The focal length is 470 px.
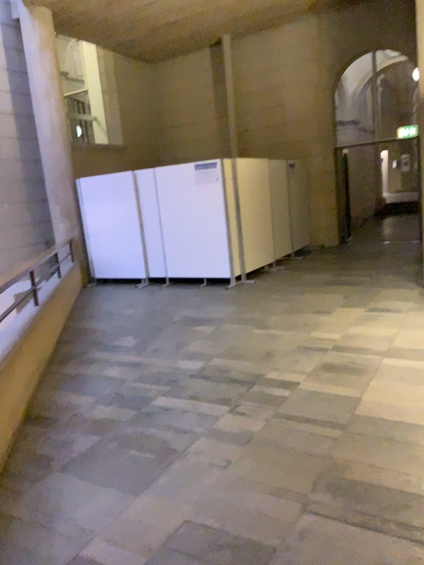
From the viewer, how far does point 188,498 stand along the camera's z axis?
2.28 m

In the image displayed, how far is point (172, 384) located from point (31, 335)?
1.28 meters

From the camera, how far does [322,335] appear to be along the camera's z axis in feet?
14.8

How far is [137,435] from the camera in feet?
9.66

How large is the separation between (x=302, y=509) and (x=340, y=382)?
1.45m

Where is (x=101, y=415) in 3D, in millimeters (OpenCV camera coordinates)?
(-761, 965, 3279)

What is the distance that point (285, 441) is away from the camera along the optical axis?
272 centimetres

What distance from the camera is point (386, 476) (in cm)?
231

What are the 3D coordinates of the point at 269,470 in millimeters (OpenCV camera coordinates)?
(304, 1010, 2455)

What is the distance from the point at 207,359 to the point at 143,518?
2.07 metres

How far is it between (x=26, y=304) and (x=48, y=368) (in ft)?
2.62

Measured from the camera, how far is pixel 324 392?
10.8ft

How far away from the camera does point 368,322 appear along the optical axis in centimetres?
470

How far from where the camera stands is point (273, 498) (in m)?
2.22

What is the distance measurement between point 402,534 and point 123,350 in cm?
320

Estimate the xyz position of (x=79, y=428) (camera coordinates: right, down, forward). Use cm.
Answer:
(-87, 100, 311)

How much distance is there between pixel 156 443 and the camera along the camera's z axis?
2.81 m

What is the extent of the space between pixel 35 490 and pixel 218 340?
249 cm
